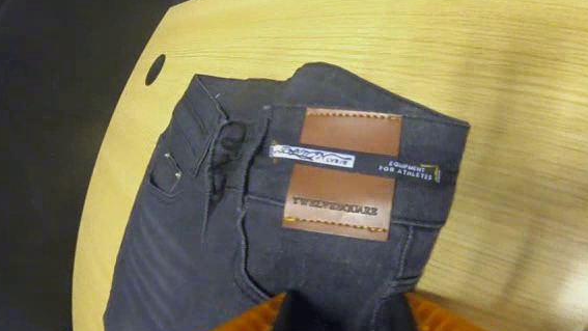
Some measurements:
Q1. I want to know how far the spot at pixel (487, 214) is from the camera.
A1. approximately 12.9 cm

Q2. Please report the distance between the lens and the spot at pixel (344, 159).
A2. approximately 16.8 cm

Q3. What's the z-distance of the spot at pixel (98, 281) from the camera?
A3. approximately 44.3 cm

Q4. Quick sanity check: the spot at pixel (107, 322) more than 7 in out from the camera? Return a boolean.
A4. true

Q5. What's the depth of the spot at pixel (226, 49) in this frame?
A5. approximately 33.3 cm

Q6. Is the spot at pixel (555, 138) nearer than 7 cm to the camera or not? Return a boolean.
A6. false

